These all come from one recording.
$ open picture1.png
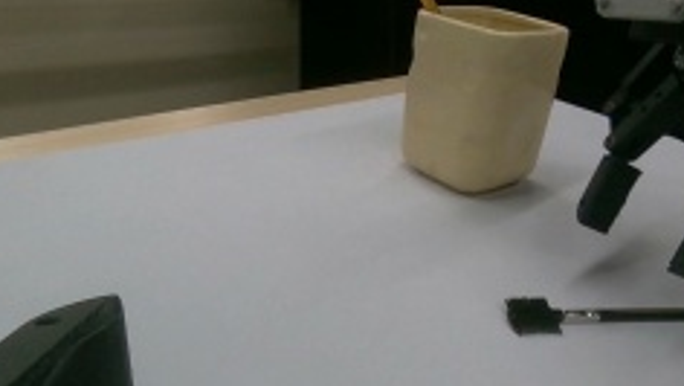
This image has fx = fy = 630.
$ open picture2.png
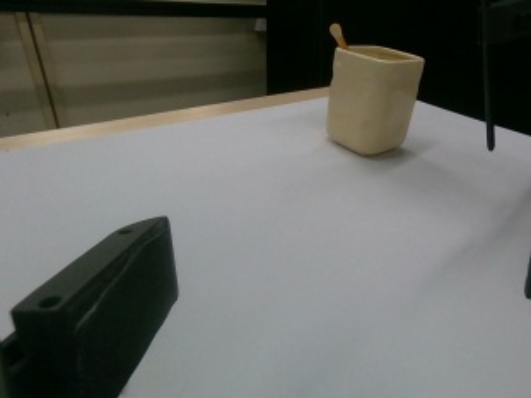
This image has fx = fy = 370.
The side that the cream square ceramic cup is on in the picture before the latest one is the right.
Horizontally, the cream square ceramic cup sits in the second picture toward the right.
